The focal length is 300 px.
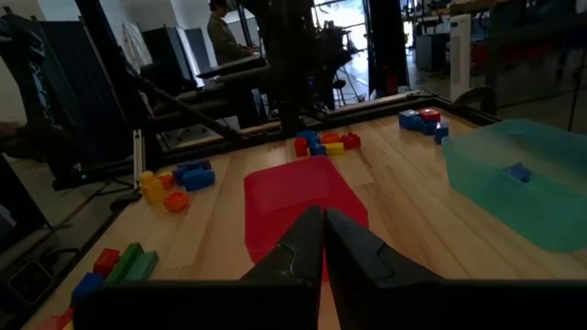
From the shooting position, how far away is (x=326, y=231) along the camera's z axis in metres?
0.089

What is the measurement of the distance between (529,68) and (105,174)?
13.811ft

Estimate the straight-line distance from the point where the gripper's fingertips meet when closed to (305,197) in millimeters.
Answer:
353

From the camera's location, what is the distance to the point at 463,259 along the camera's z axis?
30.3 centimetres

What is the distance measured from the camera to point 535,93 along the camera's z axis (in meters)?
3.081

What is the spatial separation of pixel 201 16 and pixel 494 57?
3504mm

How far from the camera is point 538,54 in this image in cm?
297.9

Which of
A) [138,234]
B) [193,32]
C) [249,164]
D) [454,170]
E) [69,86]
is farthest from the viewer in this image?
[193,32]

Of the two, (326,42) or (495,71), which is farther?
(495,71)

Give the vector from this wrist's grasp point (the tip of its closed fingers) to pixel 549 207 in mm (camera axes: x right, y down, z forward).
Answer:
(217, 18, 157)

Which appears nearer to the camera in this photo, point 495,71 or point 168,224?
point 168,224

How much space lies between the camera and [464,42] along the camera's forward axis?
114.01 inches

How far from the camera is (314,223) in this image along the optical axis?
0.089m

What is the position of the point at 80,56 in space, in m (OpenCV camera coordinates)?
(-2.193, -1.125, 2.983)

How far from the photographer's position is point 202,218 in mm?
488

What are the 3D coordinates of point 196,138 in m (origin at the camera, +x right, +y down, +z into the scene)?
(-0.319, -0.091, 0.948)

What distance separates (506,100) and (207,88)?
10.384ft

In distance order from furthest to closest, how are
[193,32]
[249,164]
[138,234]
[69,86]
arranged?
[193,32]
[69,86]
[249,164]
[138,234]

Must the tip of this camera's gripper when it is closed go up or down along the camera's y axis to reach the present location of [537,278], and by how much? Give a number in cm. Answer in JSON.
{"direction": "down", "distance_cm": 8.2}

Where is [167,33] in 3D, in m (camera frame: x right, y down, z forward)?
(-1.560, -1.614, 3.562)

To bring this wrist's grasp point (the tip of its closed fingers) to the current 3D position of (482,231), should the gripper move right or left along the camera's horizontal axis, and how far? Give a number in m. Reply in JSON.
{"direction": "right", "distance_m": 0.198}

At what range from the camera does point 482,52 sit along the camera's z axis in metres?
3.042

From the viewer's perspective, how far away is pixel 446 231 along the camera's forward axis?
0.345 meters

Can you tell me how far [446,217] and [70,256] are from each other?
550mm

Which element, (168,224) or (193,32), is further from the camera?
(193,32)

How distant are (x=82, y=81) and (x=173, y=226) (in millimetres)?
3356

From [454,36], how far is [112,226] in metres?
3.374
